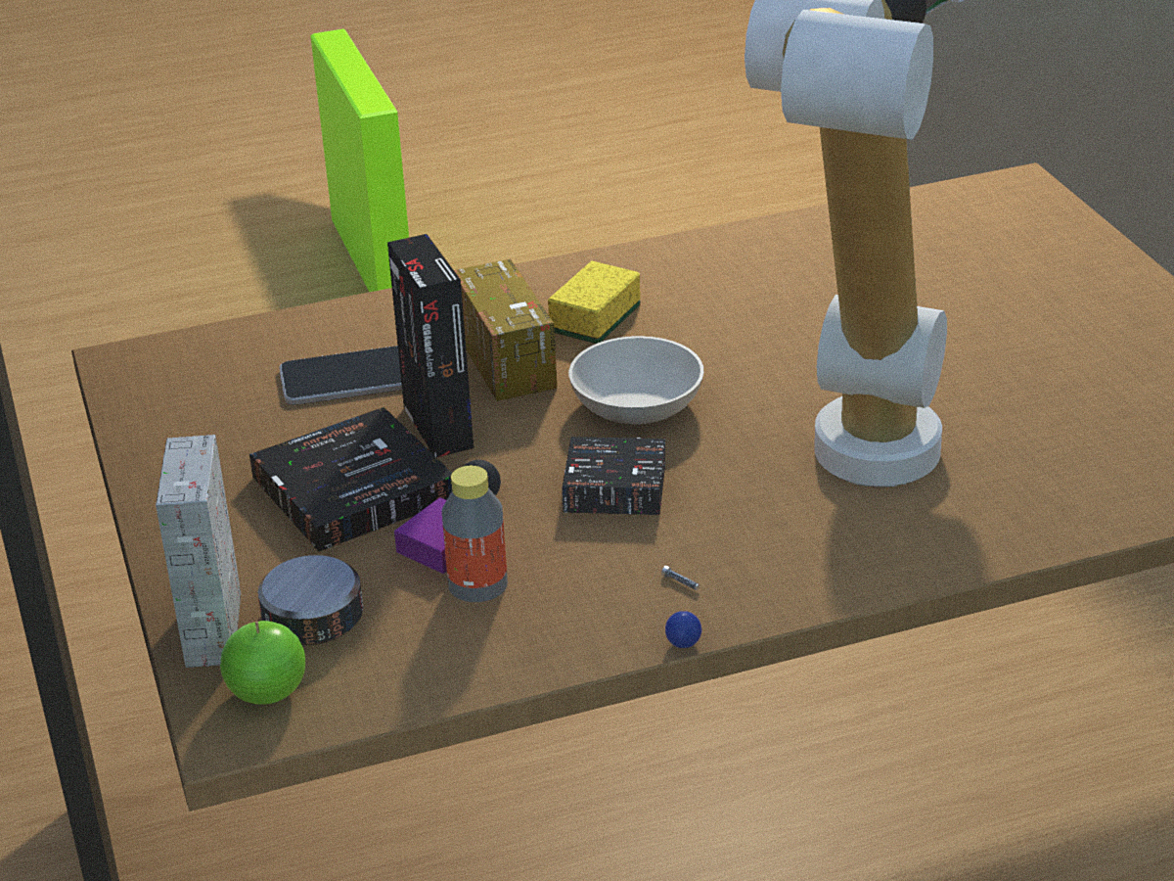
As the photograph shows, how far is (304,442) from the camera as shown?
6.280 feet

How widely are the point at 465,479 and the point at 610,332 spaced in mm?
447

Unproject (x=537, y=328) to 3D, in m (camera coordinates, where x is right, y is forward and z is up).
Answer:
(-0.047, 1.984, 0.107)

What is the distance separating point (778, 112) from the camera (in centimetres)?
395.7

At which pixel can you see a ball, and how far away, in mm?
(683, 629), 1673 mm

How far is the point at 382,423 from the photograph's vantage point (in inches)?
76.27

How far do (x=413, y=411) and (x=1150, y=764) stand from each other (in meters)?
1.028

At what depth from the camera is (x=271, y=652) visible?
5.309 feet

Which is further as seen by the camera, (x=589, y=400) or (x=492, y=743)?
(x=492, y=743)

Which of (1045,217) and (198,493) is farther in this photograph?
(1045,217)

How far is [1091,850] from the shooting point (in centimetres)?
231.9

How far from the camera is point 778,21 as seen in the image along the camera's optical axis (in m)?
1.707

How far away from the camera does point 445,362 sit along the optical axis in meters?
1.884

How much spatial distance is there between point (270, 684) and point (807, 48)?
64.0cm

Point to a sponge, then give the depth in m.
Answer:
[595,301], 2.089 m

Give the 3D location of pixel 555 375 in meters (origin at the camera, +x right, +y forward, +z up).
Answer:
(-0.031, 2.019, 0.063)

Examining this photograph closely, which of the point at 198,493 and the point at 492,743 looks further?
the point at 492,743

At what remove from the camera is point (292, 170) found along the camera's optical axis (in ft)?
12.532

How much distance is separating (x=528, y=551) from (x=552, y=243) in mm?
1795
